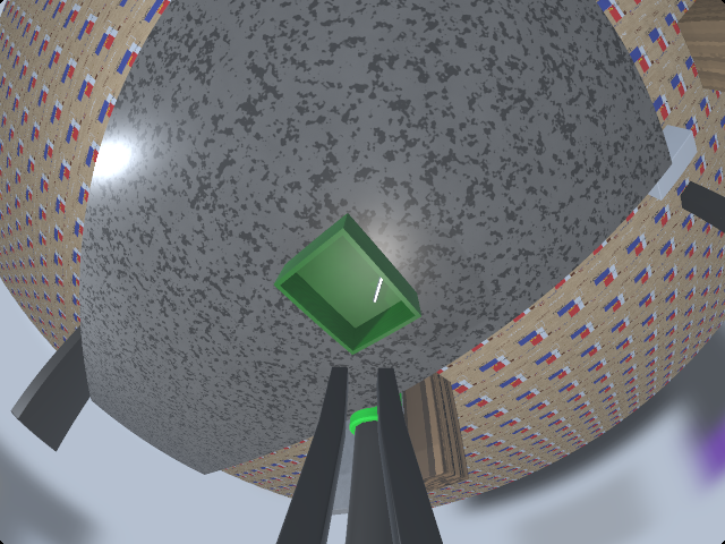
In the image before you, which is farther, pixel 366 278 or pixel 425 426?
pixel 425 426

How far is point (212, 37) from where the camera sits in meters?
0.169

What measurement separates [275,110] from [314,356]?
29.1 cm

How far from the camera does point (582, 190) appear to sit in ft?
0.737

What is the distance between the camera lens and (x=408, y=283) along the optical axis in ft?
0.945

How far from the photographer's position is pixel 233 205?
25.5 centimetres

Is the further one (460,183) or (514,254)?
(514,254)

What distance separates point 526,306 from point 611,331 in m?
2.024

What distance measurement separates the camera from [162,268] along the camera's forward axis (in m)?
0.298

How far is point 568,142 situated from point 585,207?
7.7cm

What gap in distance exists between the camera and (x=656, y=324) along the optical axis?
1422 mm

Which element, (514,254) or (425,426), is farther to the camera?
(425,426)

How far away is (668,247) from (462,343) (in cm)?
213.5

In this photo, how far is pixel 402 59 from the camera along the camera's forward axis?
184mm

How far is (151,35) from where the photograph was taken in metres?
0.156

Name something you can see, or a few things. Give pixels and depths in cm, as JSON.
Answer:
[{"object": "tray", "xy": [349, 287], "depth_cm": 29.3}]

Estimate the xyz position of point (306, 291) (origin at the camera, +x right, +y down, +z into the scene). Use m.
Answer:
(-0.057, 0.020, 0.282)

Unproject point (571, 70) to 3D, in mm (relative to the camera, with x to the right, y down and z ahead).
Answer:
(200, -192, 165)
